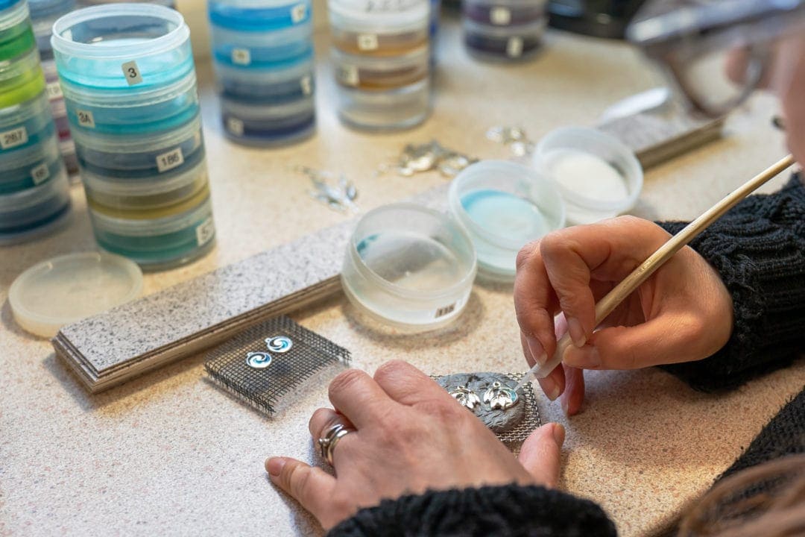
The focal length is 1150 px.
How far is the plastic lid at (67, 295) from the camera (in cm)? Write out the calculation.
Edge pixels: (13, 320), (136, 263)
Actual size ~ 5.5 cm
Size in pixels = sqrt((136 - 13)**2 + (320 - 263)**2) = 136 px
Depth = focal length * actual size / size in pixels = 1150 * 5.5 / 136 = 46.5 cm
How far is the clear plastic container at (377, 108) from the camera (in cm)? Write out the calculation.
Edge pixels: (337, 109), (430, 104)
Actual size ~ 4.8 cm
Size in pixels = sqrt((430 - 337)**2 + (109 - 104)**2) = 93 px
Depth = focal length * actual size / size in pixels = 1150 * 4.8 / 93 = 59.4 cm
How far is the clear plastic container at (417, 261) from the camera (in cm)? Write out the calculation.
Edge pixels: (341, 269), (476, 269)
Actual size ~ 5.6 cm
Size in pixels = 476 - 341 = 135 px
Depth = focal length * actual size / size in pixels = 1150 * 5.6 / 135 = 47.7 cm
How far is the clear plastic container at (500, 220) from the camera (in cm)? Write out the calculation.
Edge pixels: (507, 160), (507, 282)
Actual size ~ 5.3 cm
Size in pixels = 282 - 160 = 122 px
Depth = focal length * actual size / size in pixels = 1150 * 5.3 / 122 = 50.0 cm
